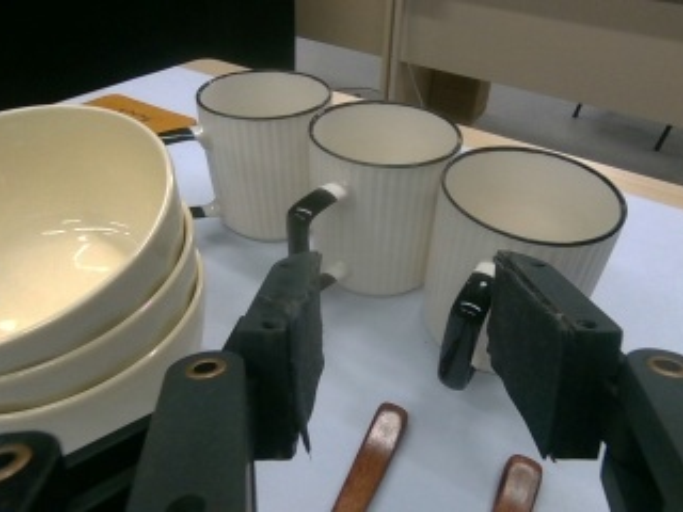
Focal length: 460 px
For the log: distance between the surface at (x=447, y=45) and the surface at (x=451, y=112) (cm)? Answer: ~52.1 cm
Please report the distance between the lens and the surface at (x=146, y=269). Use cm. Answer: Maybe 16.3 cm.
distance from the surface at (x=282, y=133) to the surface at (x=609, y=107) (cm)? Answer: Best guess: 153.8 cm.
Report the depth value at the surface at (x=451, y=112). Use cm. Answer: Estimated at 213.8 cm.
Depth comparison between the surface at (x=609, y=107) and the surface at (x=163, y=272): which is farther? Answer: That's the surface at (x=609, y=107).
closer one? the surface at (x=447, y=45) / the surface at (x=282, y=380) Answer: the surface at (x=282, y=380)
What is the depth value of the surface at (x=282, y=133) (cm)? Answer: Roughly 28.0 cm.
